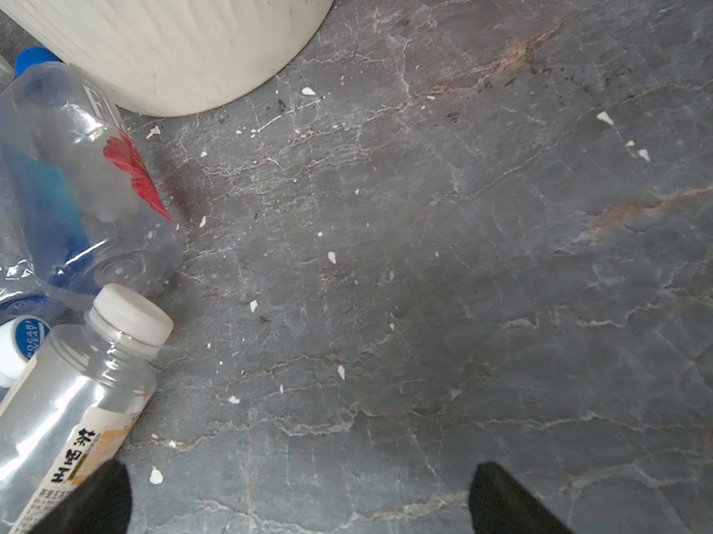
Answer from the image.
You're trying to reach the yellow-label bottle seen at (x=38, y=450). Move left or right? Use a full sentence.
The yellow-label bottle seen at (x=38, y=450) lies to the gripper's left.
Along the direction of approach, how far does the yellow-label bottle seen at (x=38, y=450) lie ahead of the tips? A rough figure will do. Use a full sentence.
Ignoring sideways offset, the yellow-label bottle seen at (x=38, y=450) is ahead of the fingertips along the gripper's axis by 55 mm.
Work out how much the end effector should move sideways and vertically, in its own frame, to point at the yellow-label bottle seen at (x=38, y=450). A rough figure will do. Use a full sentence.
In gripper coordinates, pointing the fingers straight at the yellow-label bottle seen at (x=38, y=450) calls for a shift of 111 mm left and 60 mm down.
